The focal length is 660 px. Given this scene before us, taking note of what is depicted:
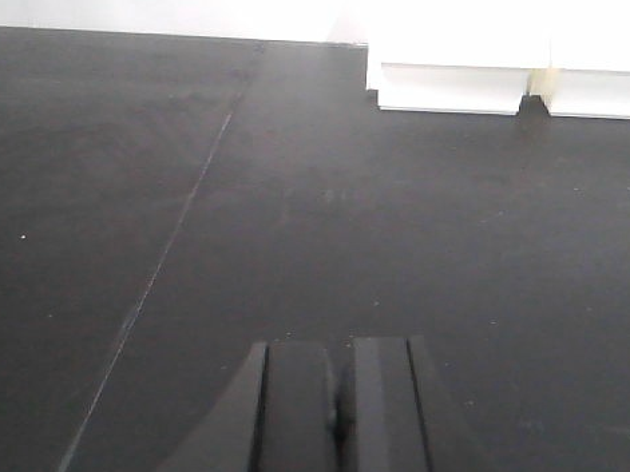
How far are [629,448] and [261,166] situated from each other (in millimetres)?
325

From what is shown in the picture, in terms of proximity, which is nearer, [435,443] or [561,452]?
[435,443]

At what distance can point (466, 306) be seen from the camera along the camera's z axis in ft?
1.234

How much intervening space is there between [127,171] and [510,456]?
1.140 ft

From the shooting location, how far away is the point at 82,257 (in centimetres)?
41.3

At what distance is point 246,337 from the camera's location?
0.353 m

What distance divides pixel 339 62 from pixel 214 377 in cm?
48.3

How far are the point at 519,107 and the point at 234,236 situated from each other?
33.6 centimetres

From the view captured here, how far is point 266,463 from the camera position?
8.5cm

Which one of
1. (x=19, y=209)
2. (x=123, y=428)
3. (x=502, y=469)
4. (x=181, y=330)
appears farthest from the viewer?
(x=19, y=209)

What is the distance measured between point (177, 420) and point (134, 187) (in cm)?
22.5

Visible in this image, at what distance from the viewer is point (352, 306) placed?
37.6 cm

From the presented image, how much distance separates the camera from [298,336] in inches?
13.96

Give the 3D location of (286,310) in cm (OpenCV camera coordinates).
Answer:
(-1.6, 4.2, 37.2)

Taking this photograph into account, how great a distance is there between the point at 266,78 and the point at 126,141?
190 millimetres

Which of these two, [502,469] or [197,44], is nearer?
[502,469]

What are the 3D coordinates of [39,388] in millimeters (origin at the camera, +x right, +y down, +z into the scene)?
(-132, 73, 322)

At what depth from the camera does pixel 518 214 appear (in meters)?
0.461

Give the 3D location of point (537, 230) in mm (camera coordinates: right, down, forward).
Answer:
(151, -4, 444)

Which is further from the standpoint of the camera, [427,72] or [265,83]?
[265,83]

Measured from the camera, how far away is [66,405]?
1.029 ft

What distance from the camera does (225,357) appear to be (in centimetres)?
34.2

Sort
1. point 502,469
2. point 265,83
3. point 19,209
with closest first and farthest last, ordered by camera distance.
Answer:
point 502,469 → point 19,209 → point 265,83
